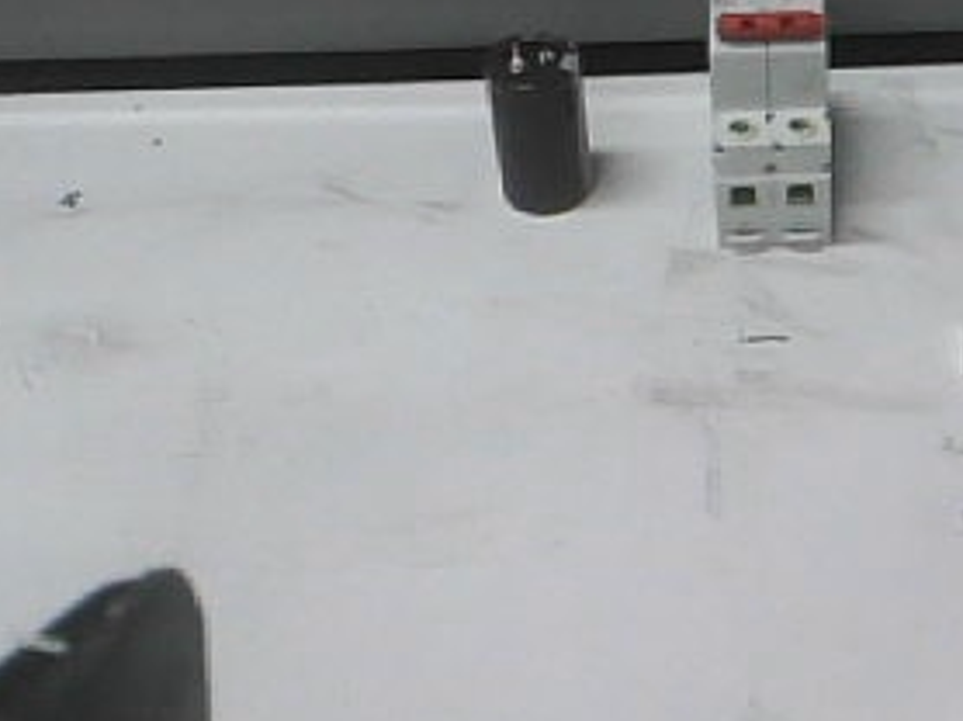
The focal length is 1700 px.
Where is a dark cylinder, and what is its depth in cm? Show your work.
Location: (535, 105)
Endpoints: (529, 40), (549, 212)
Size in the image = √((549 - 529)² + (212 - 40)²) = 173 px
Actual size ≈ 5.6 cm
Distance = focal length × actual size / size in the image = 1700 × 5.6 / 173 = 55.0 cm
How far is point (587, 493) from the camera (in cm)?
45.5
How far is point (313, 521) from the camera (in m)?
0.451
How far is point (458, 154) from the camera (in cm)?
56.6
